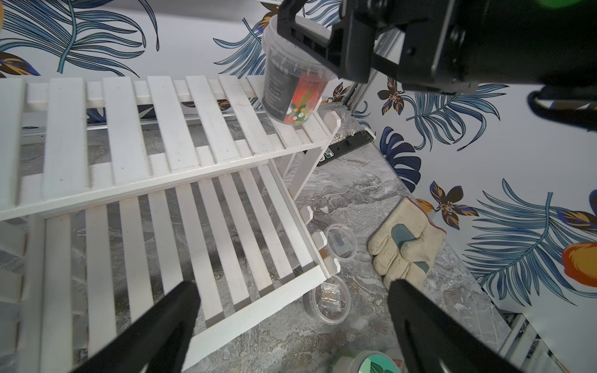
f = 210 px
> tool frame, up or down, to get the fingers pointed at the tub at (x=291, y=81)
up
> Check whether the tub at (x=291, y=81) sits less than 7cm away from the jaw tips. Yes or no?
no
